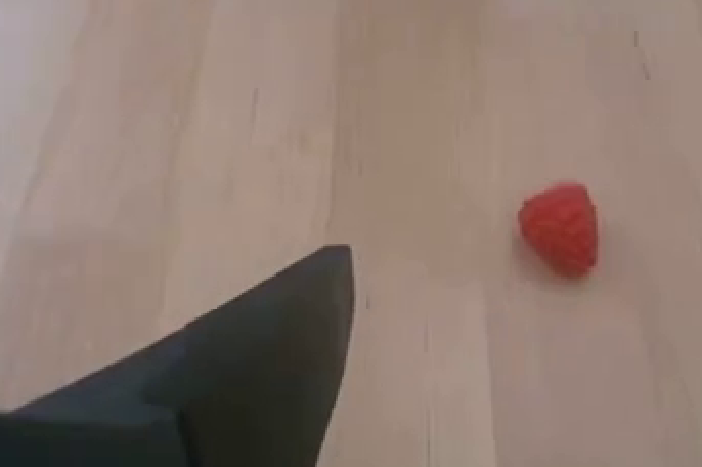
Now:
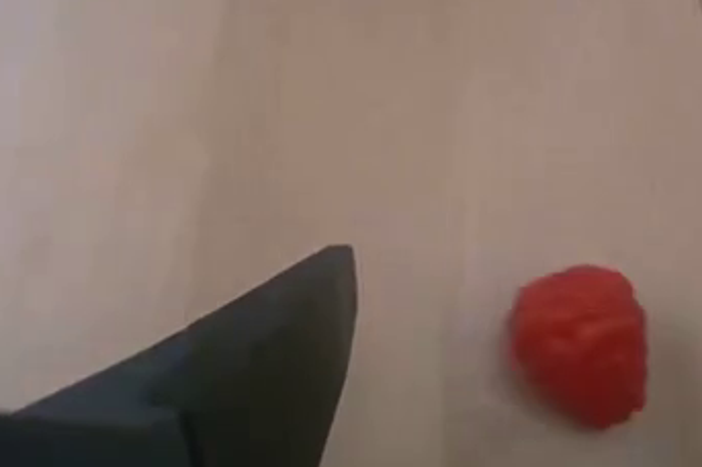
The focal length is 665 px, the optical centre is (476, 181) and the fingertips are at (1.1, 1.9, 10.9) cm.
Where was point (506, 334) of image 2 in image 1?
[517, 225]
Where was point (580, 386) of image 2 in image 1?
[560, 245]
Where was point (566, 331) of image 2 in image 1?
[552, 213]
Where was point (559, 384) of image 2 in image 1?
[549, 245]
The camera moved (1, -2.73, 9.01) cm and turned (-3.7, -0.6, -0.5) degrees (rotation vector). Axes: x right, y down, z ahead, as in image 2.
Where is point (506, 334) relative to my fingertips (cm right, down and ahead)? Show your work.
Match in image 1: (517, 225)
Lens distortion: small
Corrected for the turn = (517, 225) rotated by (3.7, 0.6, 0.5) degrees = (524, 182)
Disparity in y = 182 - 334 = -152 px
Pixels from centre = 182 - 181 = 1 px
Depth = (focal length * move down - pixels from centre * move ahead) / disparity = (665 * (-2.73) - 1 * 9.01) / (-152) = (-1815.45 - 9.01) / (-152) = -1824.46 / (-152) = 12.0 cm
Right of the camera = (x - centre x) * depth / focal length = (506 - 476) * 12.0 / 665 = 0.5 cm
Down from the camera = (y - centre y) * depth / focal length = (334 - 181) * 12.0 / 665 = 2.8 cm
Offset = (right, down, depth) - fingertips = (0.5, 2.8, 12.0) - (1.1, 1.9, 10.9) = (-0.6, 0.9, 1.1) cm
Would the fingertips close on that exact spot? maybe
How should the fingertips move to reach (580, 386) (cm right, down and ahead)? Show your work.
Match in image 1: (560, 245)
Lens distortion: small
Corrected for the turn = (560, 245) rotated by (3.7, 0.6, 0.5) degrees = (566, 203)
Disparity in y = 203 - 386 = -183 px
Pixels from centre = 203 - 181 = 22 px
Depth = (focal length * move down - pixels from centre * move ahead) / disparity = (665 * (-2.73) - 22 * 9.01) / (-183) = (-1815.45 - 198.22) / (-183) = -2013.67 / (-183) = 11.0 cm
Right of the camera = (x - centre x) * depth / focal length = (580 - 476) * 11.0 / 665 = 1.7 cm
Down from the camera = (y - centre y) * depth / focal length = (386 - 181) * 11.0 / 665 = 3.4 cm
Offset = (right, down, depth) - fingertips = (1.7, 3.4, 11.0) - (1.1, 1.9, 10.9) = (0.6, 1.5, 0.1) cm
Would the fingertips close on that exact spot? maybe
